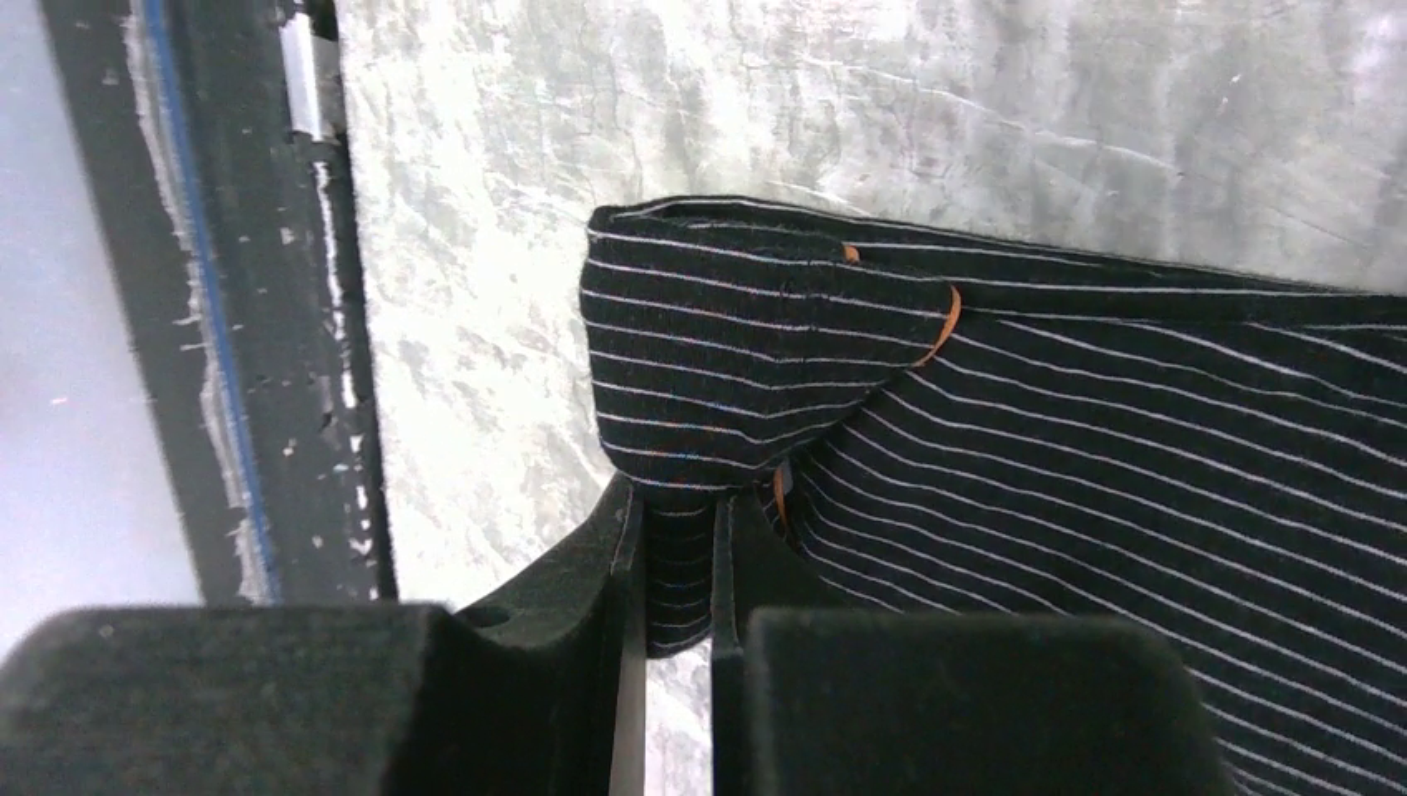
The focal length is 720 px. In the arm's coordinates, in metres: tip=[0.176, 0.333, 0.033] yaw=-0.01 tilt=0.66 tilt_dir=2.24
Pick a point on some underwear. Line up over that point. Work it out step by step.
Underwear: at (1062, 431)
Going straight down, the gripper lands at: (737, 440)
Gap right in the picture ≈ 0.068 m
Gap up in the picture ≈ 0.019 m
Picture right, in the arm's axes = (cos(yaw), sin(yaw)) = (cos(-0.01), sin(-0.01)) = (1.000, -0.010)
Picture up, in the arm's axes = (-sin(yaw), cos(yaw)) = (0.010, 1.000)
Move = gap right · picture right + gap up · picture up = 0.068 · (1.000, -0.010) + 0.019 · (0.010, 1.000) = (0.068, 0.018) m
Target = tip + move = (0.176, 0.333) + (0.068, 0.018) = (0.244, 0.351) m
Distance to move = √(0.068² + 0.018²) = 0.070 m
Lined up before the move (within 0.02 m)? 0.070 ≥ 0.02, so no
